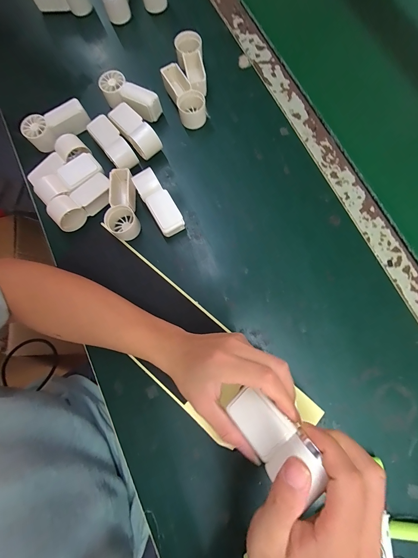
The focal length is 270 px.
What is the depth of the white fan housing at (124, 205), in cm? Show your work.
Opposite edges: (114, 168), (124, 241)
Real size ≈ 10.0 cm
Size in pixels = sqrt((124 - 114)^2 + (241 - 168)^2) = 74 px
Distance from the camera = focal length * real size / size in pixels = 270 * 10.0 / 74 = 36.5 cm
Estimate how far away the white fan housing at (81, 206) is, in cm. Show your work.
Opposite edges: (51, 218), (108, 180)
Real size ≈ 9.4 cm
Size in pixels = sqrt((108 - 51)^2 + (218 - 180)^2) = 69 px
Distance from the camera = focal length * real size / size in pixels = 270 * 9.4 / 69 = 36.8 cm
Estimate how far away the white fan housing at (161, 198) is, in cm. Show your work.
Opposite edges: (141, 171), (178, 233)
Real size ≈ 9.7 cm
Size in pixels = sqrt((178 - 141)^2 + (233 - 171)^2) = 72 px
Distance from the camera = focal length * real size / size in pixels = 270 * 9.7 / 72 = 36.4 cm
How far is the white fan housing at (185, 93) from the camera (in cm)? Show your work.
Opposite edges: (171, 63), (201, 128)
Real size ≈ 10.6 cm
Size in pixels = sqrt((201 - 171)^2 + (128 - 63)^2) = 72 px
Distance from the camera = focal length * real size / size in pixels = 270 * 10.6 / 72 = 39.8 cm
